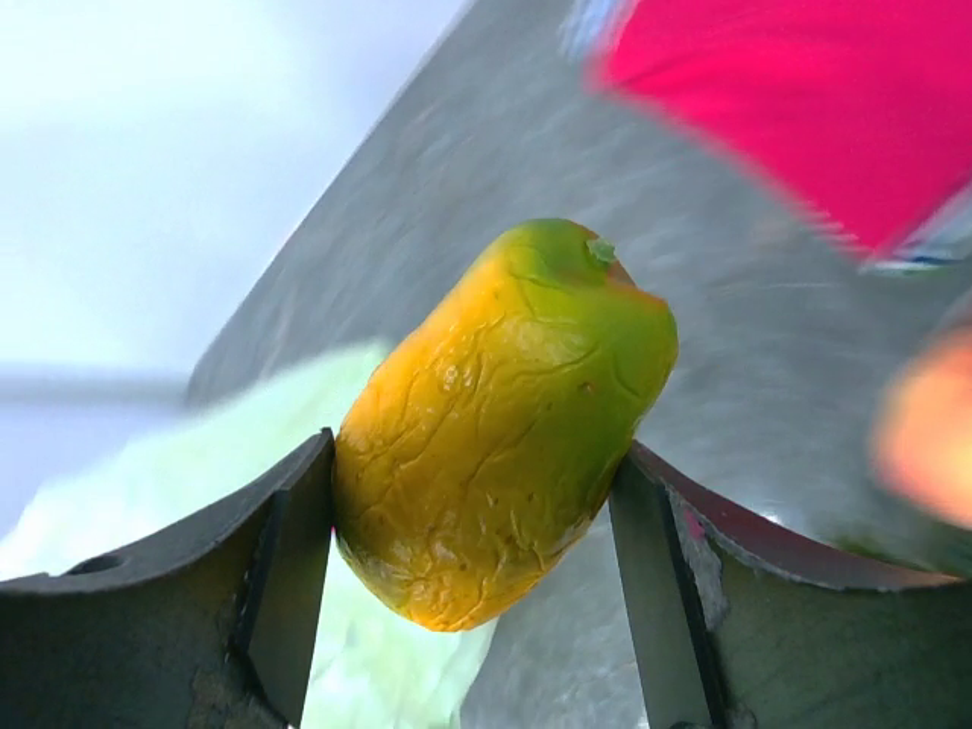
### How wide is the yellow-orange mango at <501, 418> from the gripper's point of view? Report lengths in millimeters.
53 mm.

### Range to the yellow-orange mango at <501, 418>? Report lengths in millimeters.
108 mm.

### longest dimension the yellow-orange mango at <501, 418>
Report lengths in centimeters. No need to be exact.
9 cm.

